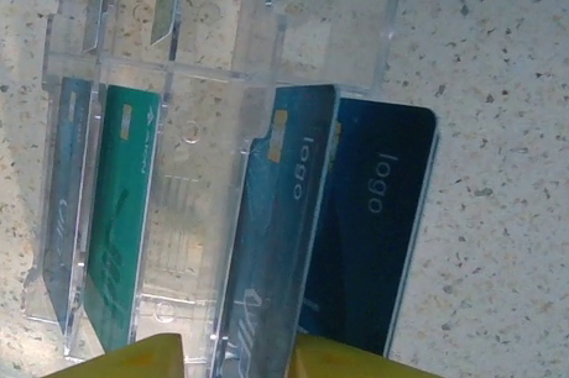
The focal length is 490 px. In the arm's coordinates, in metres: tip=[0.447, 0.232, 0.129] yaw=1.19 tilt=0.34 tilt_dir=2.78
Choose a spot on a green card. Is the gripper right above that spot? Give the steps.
Green card: at (120, 204)
Where the gripper would land: (234, 330)
Error right in the picture ≈ -0.035 m
Error up in the picture ≈ 0.020 m
Picture right, in the arm's axes = (cos(yaw), sin(yaw)) = (cos(1.19), sin(1.19)) = (0.372, 0.928)
Picture up, in the arm's axes = (-sin(yaw), cos(yaw)) = (-0.928, 0.372)
Move = error right * picture right + error up * picture up = -0.035 * (0.372, 0.928) + 0.020 * (-0.928, 0.372) = (-0.032, -0.025) m
New position = tip + move = (0.447, 0.232) + (-0.032, -0.025) = (0.415, 0.207) m
Distance to move = sqrt((-0.032)^2 + (-0.025)^2) = 0.041 m
Lined up (within 0.02 m)? 0.041 >= 0.02, so no
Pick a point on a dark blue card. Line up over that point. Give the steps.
Dark blue card: at (380, 204)
Where the gripper would land: (234, 330)
Error right in the picture ≈ 0.027 m
Error up in the picture ≈ 0.029 m
Picture right, in the arm's axes = (cos(yaw), sin(yaw)) = (cos(1.19), sin(1.19)) = (0.372, 0.928)
Picture up, in the arm's axes = (-sin(yaw), cos(yaw)) = (-0.928, 0.372)
Move = error right * picture right + error up * picture up = 0.027 * (0.372, 0.928) + 0.029 * (-0.928, 0.372) = (-0.017, 0.036) m
New position = tip + move = (0.447, 0.232) + (-0.017, 0.036) = (0.430, 0.268) m
Distance to move = sqrt((-0.017)^2 + 0.036^2) = 0.040 m
Already lined up (within 0.02 m)? 0.040 >= 0.02, so no
